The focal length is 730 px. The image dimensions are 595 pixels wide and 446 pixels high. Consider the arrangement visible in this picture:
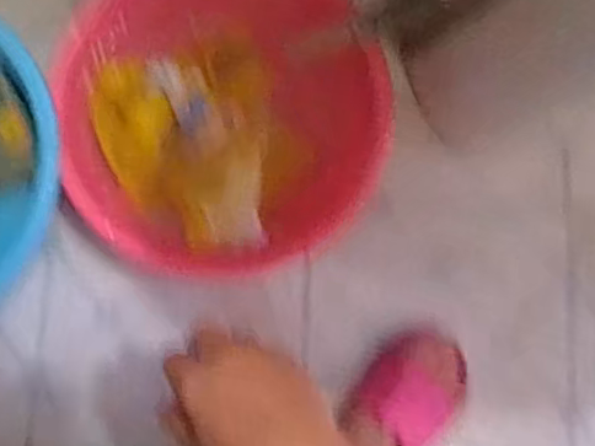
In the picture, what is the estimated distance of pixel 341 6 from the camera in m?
0.779

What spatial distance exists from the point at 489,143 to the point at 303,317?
0.976 feet

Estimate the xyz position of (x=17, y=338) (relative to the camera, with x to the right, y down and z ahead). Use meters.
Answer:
(-0.311, 0.127, 0.813)

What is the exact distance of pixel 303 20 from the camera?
31.49 inches

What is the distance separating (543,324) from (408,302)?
148 millimetres

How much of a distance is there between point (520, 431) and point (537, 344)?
9.6cm

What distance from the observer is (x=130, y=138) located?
30.66 inches

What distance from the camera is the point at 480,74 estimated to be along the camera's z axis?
859 millimetres

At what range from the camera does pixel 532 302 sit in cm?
86.7

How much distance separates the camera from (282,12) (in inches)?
31.62

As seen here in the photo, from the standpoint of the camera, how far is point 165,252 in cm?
80.8

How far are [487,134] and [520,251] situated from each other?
0.450 ft

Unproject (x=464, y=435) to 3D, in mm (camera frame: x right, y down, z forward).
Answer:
(178, 226, 866)

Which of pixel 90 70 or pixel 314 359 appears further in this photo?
pixel 314 359

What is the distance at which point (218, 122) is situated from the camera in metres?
0.787

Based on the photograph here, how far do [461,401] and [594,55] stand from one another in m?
0.418

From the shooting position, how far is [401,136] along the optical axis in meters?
0.871

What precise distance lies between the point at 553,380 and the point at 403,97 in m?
0.352

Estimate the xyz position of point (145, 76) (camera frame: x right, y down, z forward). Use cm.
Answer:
(-16.5, -15.9, 76.9)

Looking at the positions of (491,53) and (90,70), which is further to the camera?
(491,53)

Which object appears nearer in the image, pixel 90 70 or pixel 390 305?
pixel 90 70
